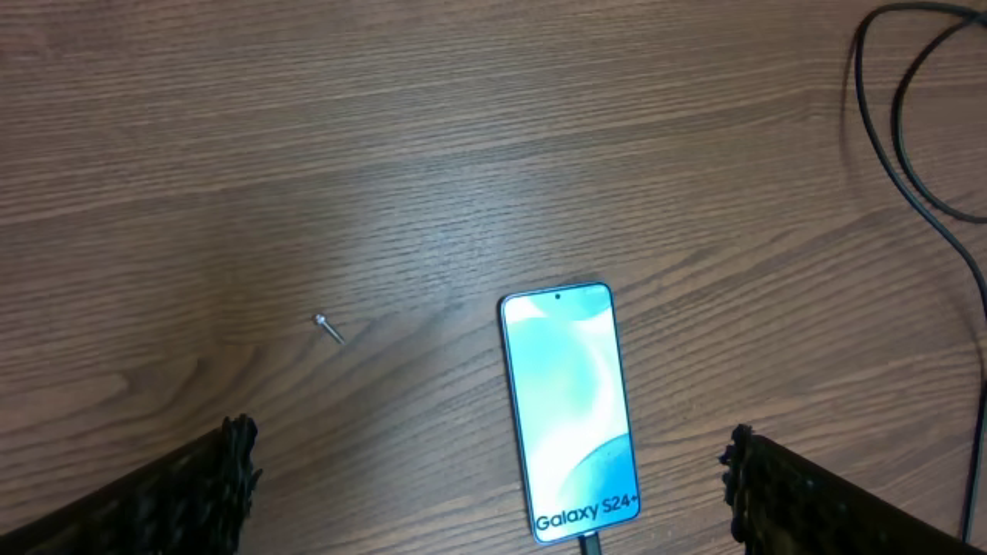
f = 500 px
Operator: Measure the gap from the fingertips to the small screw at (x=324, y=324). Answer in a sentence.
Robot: The gap from the gripper tips to the small screw at (x=324, y=324) is around 21.9cm.
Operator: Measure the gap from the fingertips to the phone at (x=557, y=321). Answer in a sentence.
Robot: The gap from the gripper tips to the phone at (x=557, y=321) is around 22.4cm.
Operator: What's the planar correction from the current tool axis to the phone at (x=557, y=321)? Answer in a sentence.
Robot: Aligning the claw with the phone at (x=557, y=321) in the gripper's frame takes 3.9cm to the right and 9.1cm down.
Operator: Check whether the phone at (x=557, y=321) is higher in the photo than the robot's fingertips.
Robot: Yes.
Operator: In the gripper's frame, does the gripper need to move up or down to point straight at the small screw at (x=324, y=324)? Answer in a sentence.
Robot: In the gripper frame, pointing straight at the small screw at (x=324, y=324) requires the gripper to move down.
